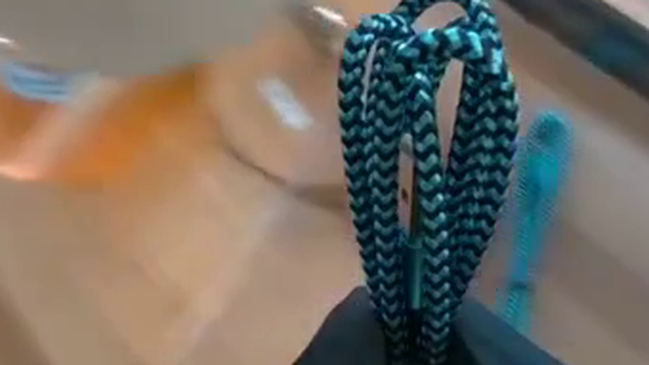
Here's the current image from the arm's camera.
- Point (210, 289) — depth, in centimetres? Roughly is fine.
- ~34 centimetres.
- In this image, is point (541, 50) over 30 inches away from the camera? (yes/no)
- No.
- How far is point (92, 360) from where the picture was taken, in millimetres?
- ~352 millimetres.
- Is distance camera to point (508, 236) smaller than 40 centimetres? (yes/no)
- Yes.
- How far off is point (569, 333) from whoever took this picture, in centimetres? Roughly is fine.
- ~27 centimetres.
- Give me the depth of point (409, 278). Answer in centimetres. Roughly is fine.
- ~9 centimetres.
